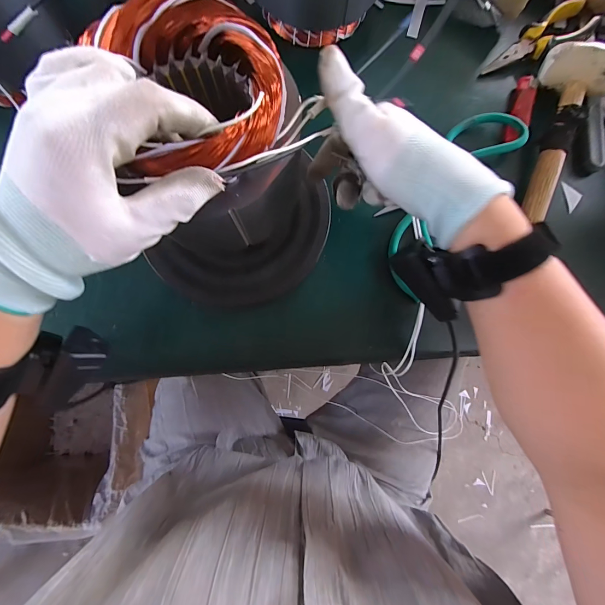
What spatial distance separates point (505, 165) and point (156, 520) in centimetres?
51.1

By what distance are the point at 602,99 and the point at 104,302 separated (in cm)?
60.3

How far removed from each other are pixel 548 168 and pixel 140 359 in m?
0.47

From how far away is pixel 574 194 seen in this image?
0.34 meters

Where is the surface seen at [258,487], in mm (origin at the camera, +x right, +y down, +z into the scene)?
(-40, 171, 283)

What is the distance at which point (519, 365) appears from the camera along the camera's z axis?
0.20 meters

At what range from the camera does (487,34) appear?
0.39 meters

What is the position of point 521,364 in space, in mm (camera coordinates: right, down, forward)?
(139, 39, 194)

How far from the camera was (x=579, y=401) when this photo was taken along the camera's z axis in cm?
17.9

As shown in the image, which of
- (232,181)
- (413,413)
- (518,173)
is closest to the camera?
(232,181)

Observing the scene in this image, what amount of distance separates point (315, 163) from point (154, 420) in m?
0.46

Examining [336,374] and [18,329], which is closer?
[18,329]

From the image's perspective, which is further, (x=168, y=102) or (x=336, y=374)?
(x=336, y=374)

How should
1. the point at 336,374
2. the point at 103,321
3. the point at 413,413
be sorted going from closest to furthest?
the point at 103,321 → the point at 413,413 → the point at 336,374

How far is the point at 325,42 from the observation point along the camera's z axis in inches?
14.38

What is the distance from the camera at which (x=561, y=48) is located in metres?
0.33

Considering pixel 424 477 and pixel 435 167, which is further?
pixel 424 477

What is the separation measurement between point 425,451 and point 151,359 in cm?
41.5

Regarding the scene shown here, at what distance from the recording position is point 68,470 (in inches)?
28.42

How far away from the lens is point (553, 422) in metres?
0.19

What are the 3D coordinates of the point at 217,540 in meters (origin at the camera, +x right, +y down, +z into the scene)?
(-0.060, 0.169, 0.217)

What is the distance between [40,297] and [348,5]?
39.4cm

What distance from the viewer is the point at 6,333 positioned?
18.8 cm
